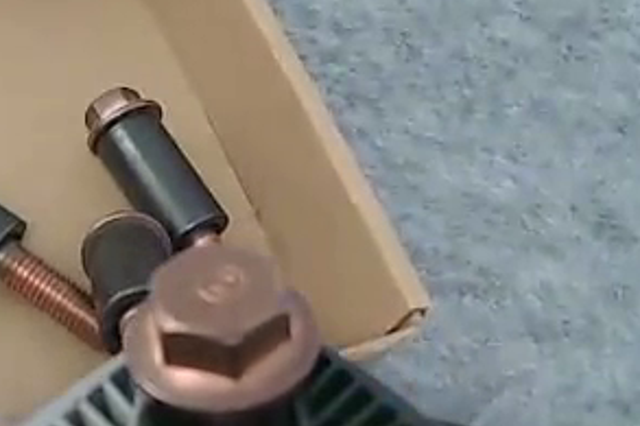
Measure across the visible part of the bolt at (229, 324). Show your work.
Actual size: about 1.9 cm
Endpoints: (150, 394), (282, 279)
Apparent size = sqrt((282 - 150)^2 + (394 - 279)^2) = 175 px
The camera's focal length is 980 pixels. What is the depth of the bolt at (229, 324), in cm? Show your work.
Distance = focal length * actual size / apparent size = 980 * 1.9 / 175 = 10.6 cm
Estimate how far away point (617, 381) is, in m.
0.26
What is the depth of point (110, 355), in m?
0.22
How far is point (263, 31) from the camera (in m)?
0.24
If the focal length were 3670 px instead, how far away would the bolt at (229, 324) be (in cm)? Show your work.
Distance = focal length * actual size / apparent size = 3670 * 1.9 / 175 = 39.8 cm
